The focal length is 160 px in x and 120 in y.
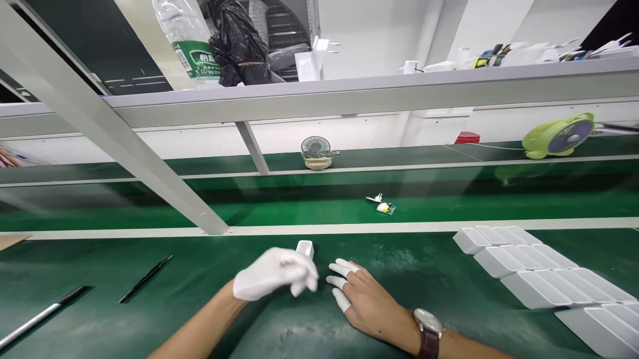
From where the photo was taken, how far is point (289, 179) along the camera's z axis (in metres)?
0.80

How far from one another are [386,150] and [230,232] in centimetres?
110.2

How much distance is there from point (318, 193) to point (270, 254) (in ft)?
1.37

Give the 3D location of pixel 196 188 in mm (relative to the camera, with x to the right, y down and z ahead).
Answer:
(-498, 40, 619)

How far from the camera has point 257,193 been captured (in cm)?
67.5

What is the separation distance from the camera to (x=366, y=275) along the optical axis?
1.044 feet

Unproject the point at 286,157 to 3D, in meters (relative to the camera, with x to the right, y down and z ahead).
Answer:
(-0.214, -0.182, 0.925)

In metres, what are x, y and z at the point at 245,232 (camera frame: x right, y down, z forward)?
(-0.236, 0.211, 0.478)

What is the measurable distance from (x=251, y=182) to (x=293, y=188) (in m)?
0.23

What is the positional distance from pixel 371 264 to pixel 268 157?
0.86 metres

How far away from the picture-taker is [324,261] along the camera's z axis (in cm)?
37.3

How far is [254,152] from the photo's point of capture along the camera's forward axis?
739 mm

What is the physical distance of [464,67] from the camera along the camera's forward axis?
263 mm

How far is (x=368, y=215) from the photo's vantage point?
521mm

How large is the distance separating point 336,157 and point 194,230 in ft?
2.89

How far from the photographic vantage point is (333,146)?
2.74m

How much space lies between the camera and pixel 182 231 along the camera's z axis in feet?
1.63
